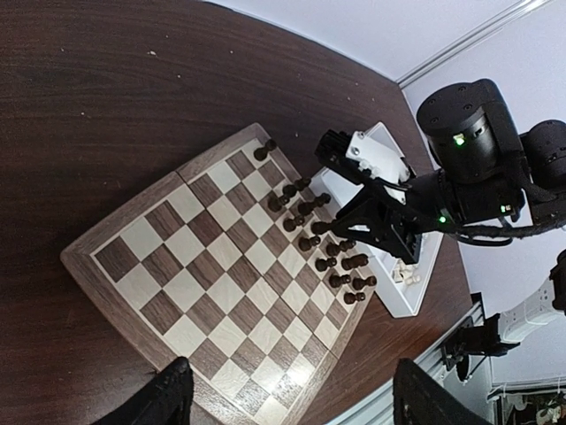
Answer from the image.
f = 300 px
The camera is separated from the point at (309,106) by 0.505 m.
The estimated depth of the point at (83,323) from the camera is 0.210 m.
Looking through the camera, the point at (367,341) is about 0.412 m away.
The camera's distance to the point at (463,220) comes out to 0.240 m.
